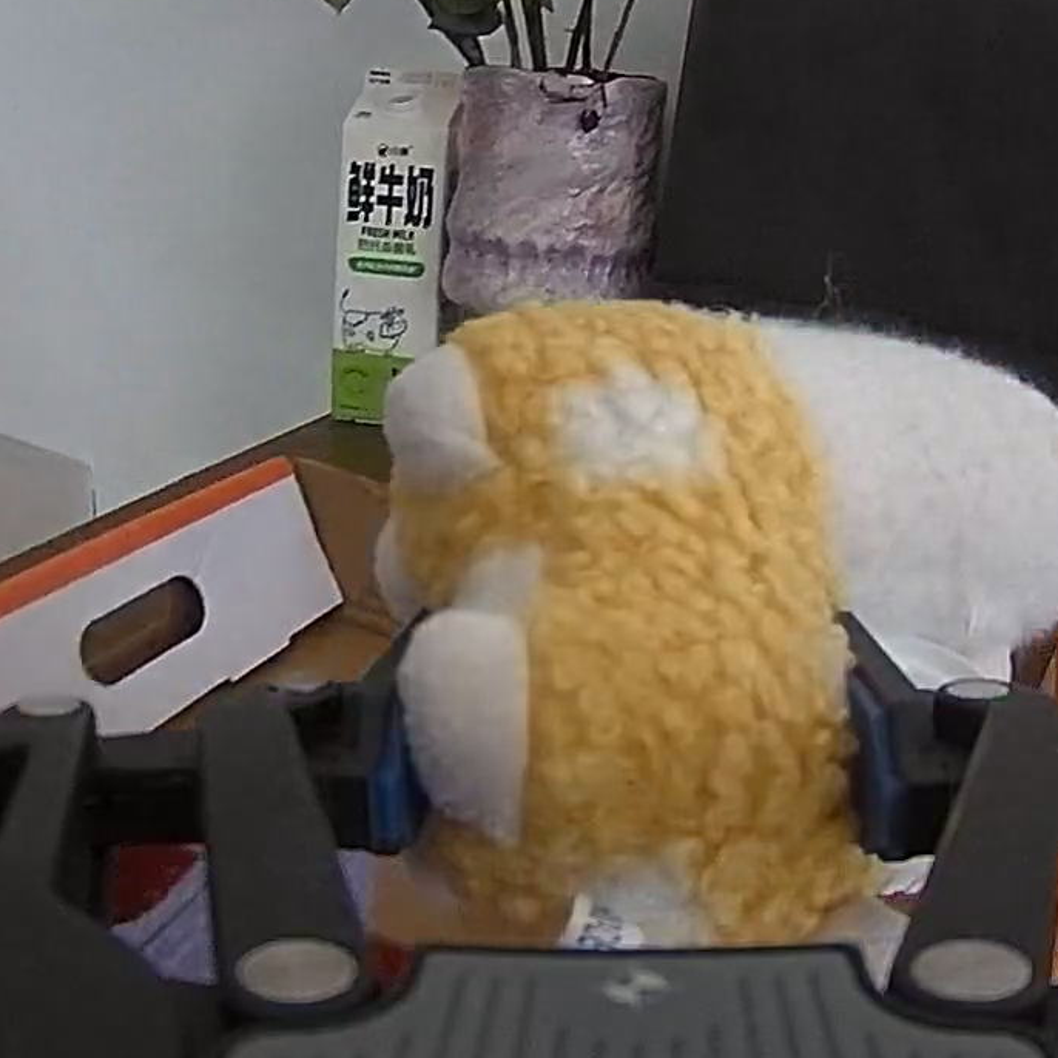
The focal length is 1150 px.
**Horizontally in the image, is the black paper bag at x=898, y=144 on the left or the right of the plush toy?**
right

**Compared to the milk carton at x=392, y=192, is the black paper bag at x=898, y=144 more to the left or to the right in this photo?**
right

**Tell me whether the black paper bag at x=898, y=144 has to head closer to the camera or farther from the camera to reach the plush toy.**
closer

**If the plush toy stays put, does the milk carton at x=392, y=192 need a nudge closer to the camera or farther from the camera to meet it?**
closer

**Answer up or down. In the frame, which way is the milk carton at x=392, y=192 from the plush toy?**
up

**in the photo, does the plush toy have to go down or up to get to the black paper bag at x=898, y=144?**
up

